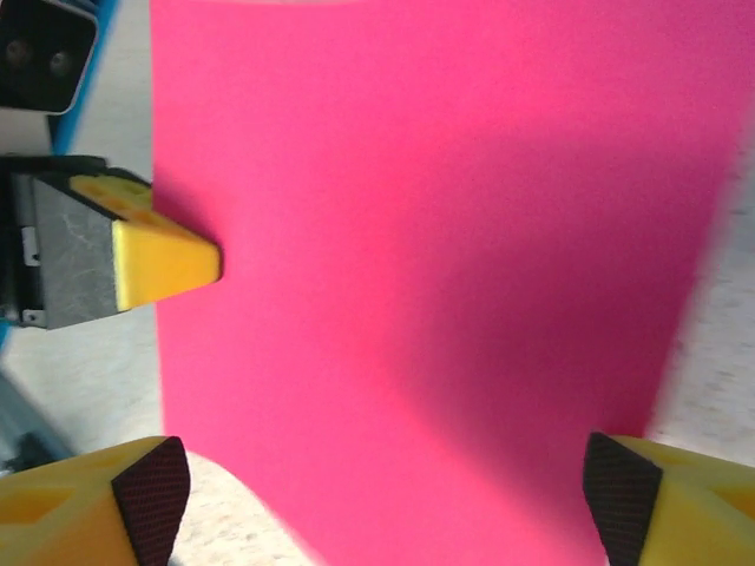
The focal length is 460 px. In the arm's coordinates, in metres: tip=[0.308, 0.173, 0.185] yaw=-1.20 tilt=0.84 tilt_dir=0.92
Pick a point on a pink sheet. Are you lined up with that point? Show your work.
Pink sheet: at (457, 197)
Going straight down, the gripper lands at: (477, 437)
Offset right in the image: about 0.006 m, after correcting for the viewing angle (in raw pixels, the point is left of the landing spot)
Offset up in the image: about 0.067 m
Image right, in the arm's axes = (cos(yaw), sin(yaw)) = (cos(-1.20), sin(-1.20)) = (0.362, -0.932)
Image up, in the arm's axes = (-sin(yaw), cos(yaw)) = (0.932, 0.362)
Move = offset right * image right + offset up * image up = 0.006 * (0.362, -0.932) + 0.067 * (0.932, 0.362) = (0.065, 0.019) m
New position = tip + move = (0.308, 0.173) + (0.065, 0.019) = (0.373, 0.192) m
Distance to move = sqrt(0.065^2 + 0.019^2) = 0.068 m
Lined up (within 0.02 m)? 0.068 >= 0.02, so no
